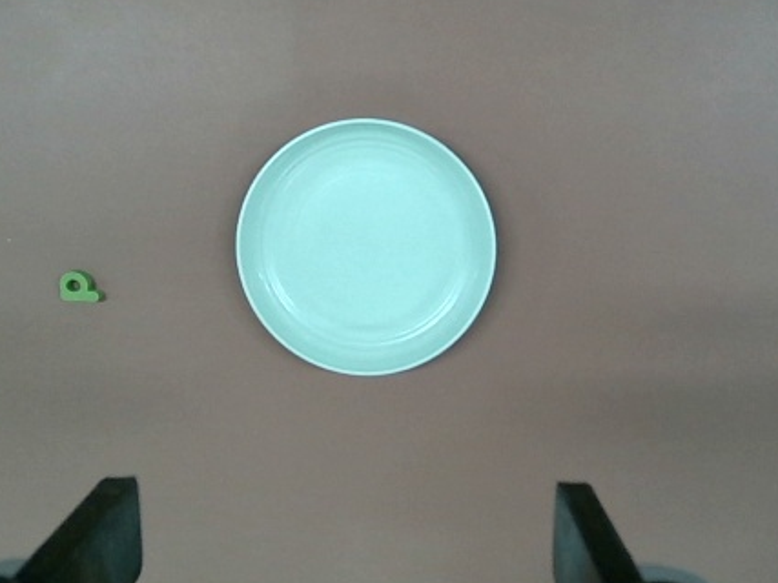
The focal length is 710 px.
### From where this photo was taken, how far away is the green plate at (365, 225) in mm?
around 553 mm

